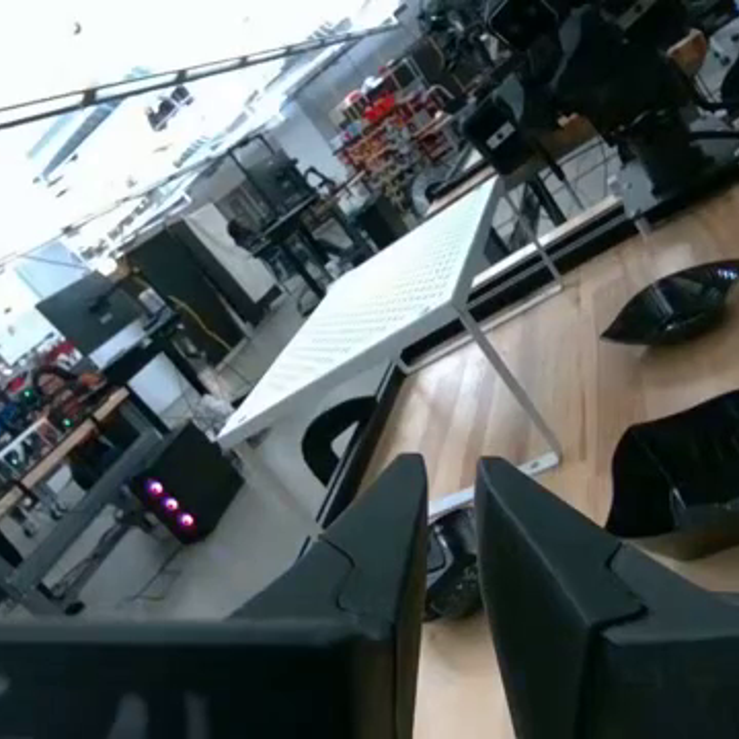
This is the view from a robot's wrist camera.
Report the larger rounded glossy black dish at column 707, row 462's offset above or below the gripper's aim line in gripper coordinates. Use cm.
Down 10.5 cm.
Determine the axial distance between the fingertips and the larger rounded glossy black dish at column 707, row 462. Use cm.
~21.3 cm.
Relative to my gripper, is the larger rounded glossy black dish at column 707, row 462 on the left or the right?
Right.
